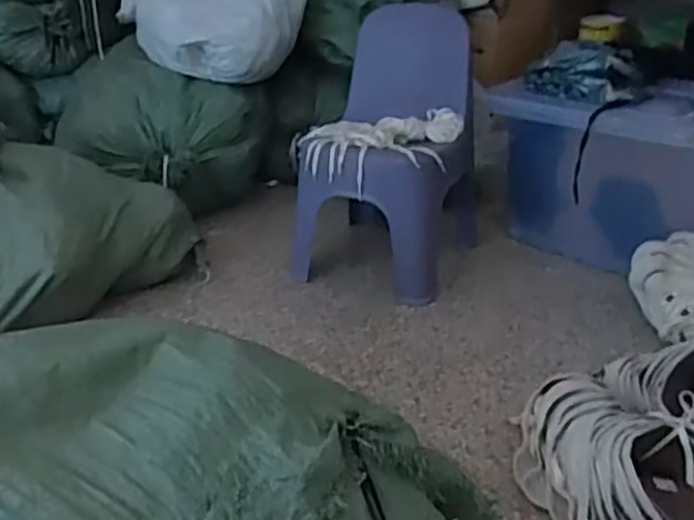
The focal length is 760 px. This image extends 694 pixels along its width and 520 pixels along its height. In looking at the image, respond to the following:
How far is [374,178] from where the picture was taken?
62.55 inches

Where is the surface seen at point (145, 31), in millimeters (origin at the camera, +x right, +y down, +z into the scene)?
(-562, -637, 2106)

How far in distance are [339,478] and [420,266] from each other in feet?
2.571

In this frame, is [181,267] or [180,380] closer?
[180,380]

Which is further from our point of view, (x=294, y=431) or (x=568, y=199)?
(x=568, y=199)

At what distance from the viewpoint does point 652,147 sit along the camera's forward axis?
1.595 meters

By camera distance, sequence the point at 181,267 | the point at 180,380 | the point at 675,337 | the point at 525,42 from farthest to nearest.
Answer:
1. the point at 525,42
2. the point at 181,267
3. the point at 675,337
4. the point at 180,380

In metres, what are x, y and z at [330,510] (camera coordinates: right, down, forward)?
(-0.019, 0.295, 0.895)

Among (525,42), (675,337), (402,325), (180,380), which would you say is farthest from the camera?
(525,42)

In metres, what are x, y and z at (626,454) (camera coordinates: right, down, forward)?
(0.355, 0.247, 0.969)

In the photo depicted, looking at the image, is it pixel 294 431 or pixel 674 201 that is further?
pixel 674 201

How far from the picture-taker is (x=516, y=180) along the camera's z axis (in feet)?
6.253

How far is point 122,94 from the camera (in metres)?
1.968

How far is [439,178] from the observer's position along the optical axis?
159.6 centimetres

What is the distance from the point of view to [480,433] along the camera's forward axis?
1.266 metres

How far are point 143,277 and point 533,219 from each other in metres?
0.952

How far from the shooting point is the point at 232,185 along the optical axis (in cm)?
203.0

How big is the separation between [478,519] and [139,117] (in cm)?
135.6

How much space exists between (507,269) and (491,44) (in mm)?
768

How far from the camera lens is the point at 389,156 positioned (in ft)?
5.160

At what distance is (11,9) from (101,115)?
35.23 inches

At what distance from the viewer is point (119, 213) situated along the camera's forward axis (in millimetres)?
1557

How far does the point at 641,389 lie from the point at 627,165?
68.3 centimetres
